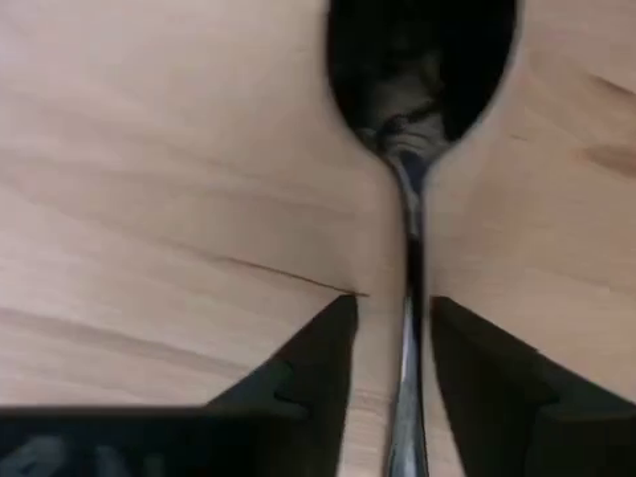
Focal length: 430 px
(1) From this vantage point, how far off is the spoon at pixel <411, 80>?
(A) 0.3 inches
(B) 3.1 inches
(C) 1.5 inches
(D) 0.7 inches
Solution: B
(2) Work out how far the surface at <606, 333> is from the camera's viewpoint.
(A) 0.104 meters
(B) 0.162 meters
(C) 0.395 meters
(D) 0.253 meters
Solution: A
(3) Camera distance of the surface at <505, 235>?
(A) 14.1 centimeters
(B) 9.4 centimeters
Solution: B
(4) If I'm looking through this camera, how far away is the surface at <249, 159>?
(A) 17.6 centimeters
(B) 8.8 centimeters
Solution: B
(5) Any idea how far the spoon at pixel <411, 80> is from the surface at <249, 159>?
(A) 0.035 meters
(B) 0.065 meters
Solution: A
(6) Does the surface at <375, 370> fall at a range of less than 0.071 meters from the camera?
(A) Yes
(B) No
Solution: B
